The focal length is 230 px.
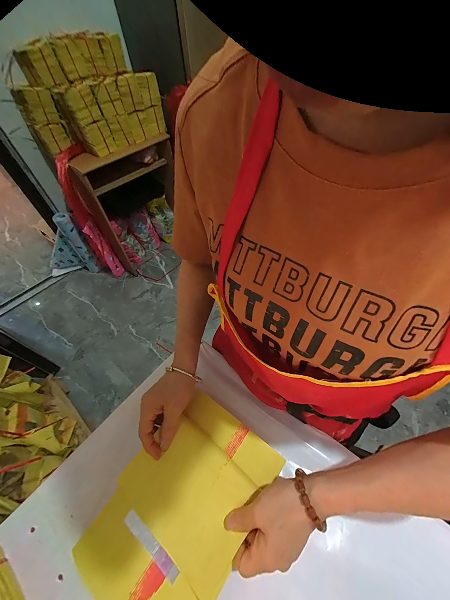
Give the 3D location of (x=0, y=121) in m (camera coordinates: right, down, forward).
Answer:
(-1.369, -1.086, 1.402)

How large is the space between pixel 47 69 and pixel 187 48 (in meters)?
0.73

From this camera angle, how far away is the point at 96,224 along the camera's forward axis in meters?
1.60

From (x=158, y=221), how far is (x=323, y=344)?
6.813 ft

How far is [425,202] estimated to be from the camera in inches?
4.72

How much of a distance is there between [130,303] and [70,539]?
1.55 m

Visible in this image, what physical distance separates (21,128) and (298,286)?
2267mm

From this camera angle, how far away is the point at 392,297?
5.39 inches

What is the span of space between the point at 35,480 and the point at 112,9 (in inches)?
92.50

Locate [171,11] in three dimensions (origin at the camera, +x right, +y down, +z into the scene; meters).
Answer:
(-0.293, -1.592, 1.259)

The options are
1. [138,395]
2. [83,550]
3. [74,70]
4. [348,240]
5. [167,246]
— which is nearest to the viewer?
[348,240]

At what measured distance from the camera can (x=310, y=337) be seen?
0.17m

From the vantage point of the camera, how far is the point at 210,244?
0.23 metres

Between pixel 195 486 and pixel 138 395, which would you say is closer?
pixel 195 486

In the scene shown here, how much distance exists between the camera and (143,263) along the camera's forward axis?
6.590 ft

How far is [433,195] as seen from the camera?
0.385 feet

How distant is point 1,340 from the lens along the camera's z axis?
111.5 centimetres

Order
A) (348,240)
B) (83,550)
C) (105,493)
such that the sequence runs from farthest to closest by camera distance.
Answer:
(105,493)
(83,550)
(348,240)

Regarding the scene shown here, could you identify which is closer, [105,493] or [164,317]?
[105,493]

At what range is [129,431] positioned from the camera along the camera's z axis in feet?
1.23

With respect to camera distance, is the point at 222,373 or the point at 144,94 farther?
the point at 144,94

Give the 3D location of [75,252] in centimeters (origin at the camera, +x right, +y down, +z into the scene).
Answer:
(-121.2, -38.2, 185.7)

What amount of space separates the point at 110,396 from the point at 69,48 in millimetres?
1922
